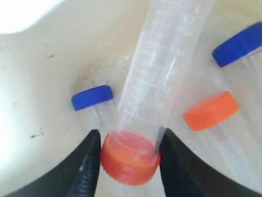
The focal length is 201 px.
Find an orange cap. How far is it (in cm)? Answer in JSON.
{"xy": [130, 161], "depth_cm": 10.1}
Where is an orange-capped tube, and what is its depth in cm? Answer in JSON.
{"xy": [160, 74], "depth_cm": 12.0}
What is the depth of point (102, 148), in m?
0.11
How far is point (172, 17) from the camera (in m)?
0.12
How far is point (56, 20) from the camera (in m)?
0.10
